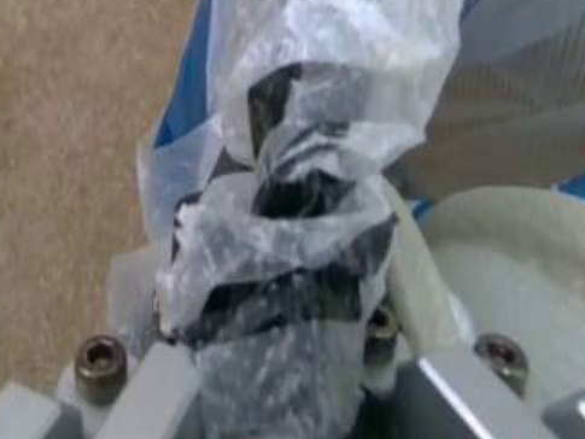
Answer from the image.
> Range to point (11, 292)?
(a) 36.6 cm
(b) 19.5 cm
(a) 36.6 cm
> Give me the depth of point (39, 308).
(a) 37.0 cm
(b) 25.1 cm
(a) 37.0 cm
> Which object lies further away from the lens, point (99, 244) or point (484, 384)?
(a) point (484, 384)
(b) point (99, 244)
(b) point (99, 244)
> i need the depth for point (81, 154)
(a) 20.2 cm
(b) 42.2 cm
(c) 9.7 cm
(d) 88.1 cm
(b) 42.2 cm
> Give an estimate of the distance between point (11, 292) and point (39, 308).
(a) 3.7 cm
(b) 2.0 cm
(b) 2.0 cm
